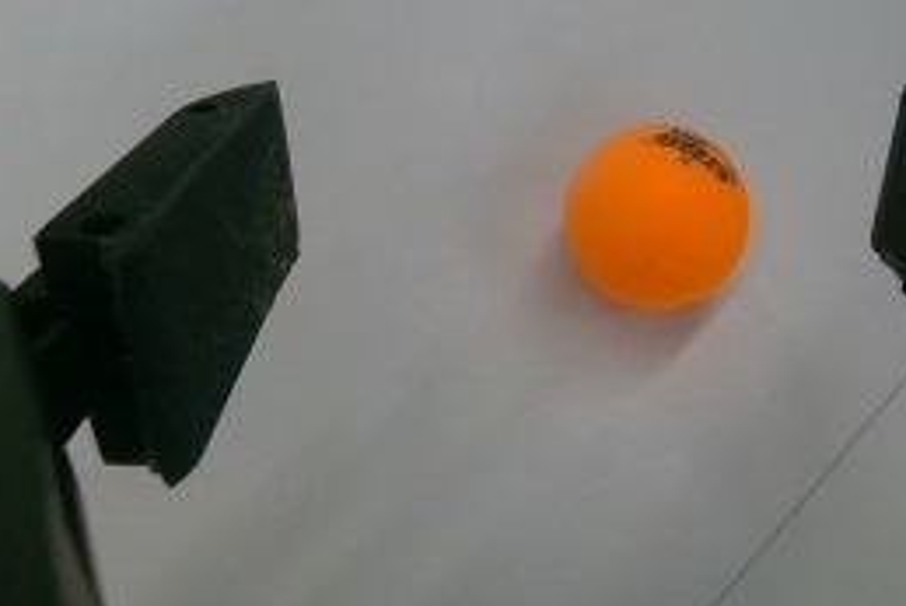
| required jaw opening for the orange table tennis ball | 37 mm |
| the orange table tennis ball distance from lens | 150 mm |
